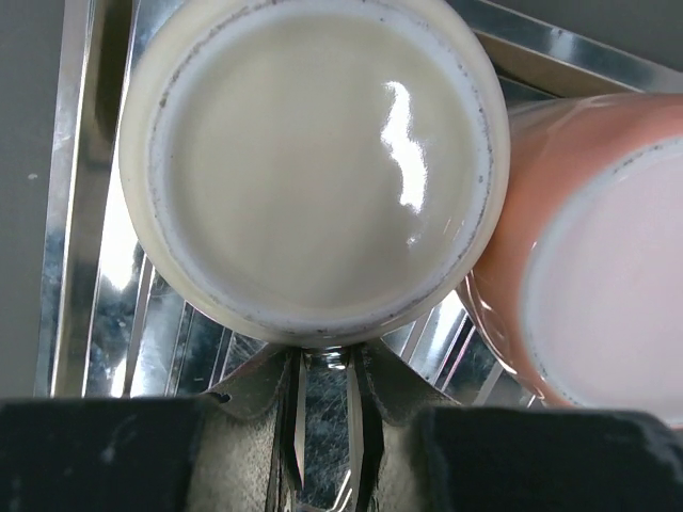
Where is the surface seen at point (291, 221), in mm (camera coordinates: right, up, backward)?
(-11, 8, -90)

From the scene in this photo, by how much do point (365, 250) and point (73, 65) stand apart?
0.150 meters

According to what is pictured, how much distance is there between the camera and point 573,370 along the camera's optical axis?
97 millimetres

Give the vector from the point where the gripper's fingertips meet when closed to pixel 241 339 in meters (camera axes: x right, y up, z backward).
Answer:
(-0.045, -0.019, -0.055)

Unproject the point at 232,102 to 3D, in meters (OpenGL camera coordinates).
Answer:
(-0.022, 0.031, -0.082)

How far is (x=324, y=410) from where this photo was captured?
8.45 inches

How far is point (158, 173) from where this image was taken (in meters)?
0.086

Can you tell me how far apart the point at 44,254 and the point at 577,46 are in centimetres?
24.1

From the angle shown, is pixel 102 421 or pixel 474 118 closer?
pixel 102 421

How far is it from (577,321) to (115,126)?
0.181 m

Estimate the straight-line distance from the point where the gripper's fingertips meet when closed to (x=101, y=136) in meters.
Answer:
0.122

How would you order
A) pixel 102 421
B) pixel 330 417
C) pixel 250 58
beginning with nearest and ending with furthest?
pixel 102 421 < pixel 250 58 < pixel 330 417

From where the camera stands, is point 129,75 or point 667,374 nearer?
point 667,374

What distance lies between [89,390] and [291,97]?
21.3 centimetres

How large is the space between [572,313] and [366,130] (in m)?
0.061

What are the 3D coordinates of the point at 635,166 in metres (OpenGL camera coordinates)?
(0.058, 0.018, -0.082)

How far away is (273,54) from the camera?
7.9cm

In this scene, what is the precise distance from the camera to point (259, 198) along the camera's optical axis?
89 mm

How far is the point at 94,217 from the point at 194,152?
0.420 ft

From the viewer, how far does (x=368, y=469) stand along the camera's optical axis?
62 millimetres

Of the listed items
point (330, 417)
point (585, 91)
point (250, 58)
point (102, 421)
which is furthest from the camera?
point (330, 417)

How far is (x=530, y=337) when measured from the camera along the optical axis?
0.095m

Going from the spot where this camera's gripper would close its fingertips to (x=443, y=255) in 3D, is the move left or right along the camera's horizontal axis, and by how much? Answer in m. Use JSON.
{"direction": "right", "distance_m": 0.026}

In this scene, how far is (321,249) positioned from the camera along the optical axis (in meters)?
0.092

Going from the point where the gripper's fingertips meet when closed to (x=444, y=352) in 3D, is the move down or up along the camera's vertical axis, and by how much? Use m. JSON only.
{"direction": "down", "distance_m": 0.024}

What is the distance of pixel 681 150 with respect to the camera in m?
0.080

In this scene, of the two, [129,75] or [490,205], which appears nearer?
[490,205]
